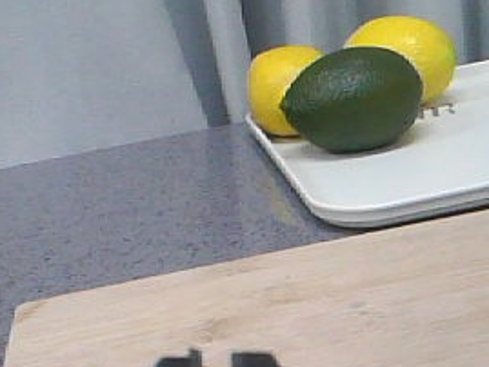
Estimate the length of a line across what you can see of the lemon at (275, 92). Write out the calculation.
Actual size ≈ 5.9 cm
Opposite edges: (264, 129), (290, 46)
Apparent size = √((290 - 264)² + (129 - 46)²) = 87 px
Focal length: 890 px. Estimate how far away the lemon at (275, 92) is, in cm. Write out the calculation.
Depth = focal length · actual size / apparent size = 890 · 5.9 / 87 = 60.4 cm
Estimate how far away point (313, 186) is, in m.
0.513
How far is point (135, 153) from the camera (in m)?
0.665
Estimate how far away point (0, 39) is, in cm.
65.5
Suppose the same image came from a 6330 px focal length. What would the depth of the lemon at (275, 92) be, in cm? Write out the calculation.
Depth = focal length · actual size / apparent size = 6330 · 5.9 / 87 = 429.3 cm
